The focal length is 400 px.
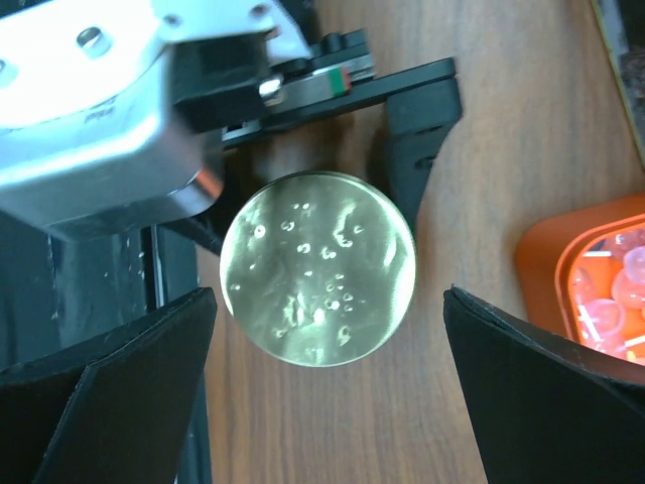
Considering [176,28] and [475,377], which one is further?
[475,377]

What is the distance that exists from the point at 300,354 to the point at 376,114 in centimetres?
13.7

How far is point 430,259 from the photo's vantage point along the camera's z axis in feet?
0.757

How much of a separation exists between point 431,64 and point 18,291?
290mm

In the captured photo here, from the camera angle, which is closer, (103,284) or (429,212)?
(429,212)

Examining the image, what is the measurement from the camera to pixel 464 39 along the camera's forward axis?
0.211 m

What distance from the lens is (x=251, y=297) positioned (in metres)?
0.167

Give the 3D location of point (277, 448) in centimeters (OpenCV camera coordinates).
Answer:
(-3.5, 13.2, 26.1)

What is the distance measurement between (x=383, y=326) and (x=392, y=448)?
0.130m

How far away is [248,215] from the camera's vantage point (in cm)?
16.5

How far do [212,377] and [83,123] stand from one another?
8.78 inches

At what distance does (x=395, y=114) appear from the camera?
11.7cm

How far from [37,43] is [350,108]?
0.079 meters

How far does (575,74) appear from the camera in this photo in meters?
0.207

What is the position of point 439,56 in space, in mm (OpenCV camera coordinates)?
(59, -104, 214)

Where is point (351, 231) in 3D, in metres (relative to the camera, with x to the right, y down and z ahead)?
(0.008, -0.007, 0.162)

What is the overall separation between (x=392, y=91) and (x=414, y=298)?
14.6 centimetres

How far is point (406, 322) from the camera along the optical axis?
0.781 feet

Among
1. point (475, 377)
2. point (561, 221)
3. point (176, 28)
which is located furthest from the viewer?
point (561, 221)

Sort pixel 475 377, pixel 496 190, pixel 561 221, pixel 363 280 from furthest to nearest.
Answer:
pixel 496 190
pixel 561 221
pixel 363 280
pixel 475 377

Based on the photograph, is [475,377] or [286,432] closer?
[475,377]

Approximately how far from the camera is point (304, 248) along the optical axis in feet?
0.538

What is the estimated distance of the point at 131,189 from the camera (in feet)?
0.244
